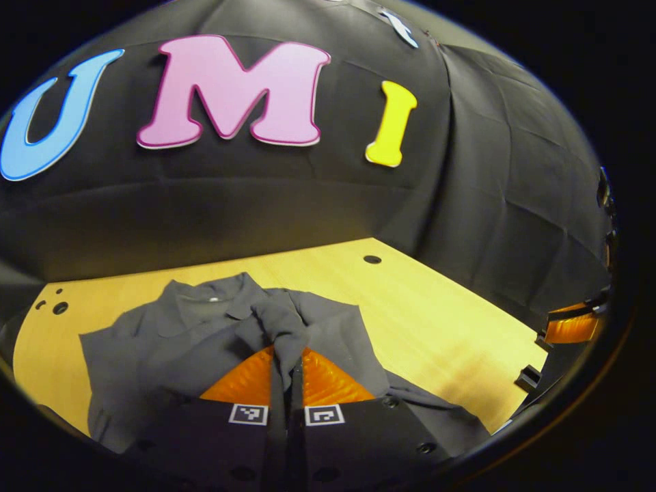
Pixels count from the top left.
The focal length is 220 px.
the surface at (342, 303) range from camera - 392 mm
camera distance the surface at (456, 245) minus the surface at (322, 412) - 618 mm
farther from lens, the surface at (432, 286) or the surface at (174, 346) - the surface at (432, 286)
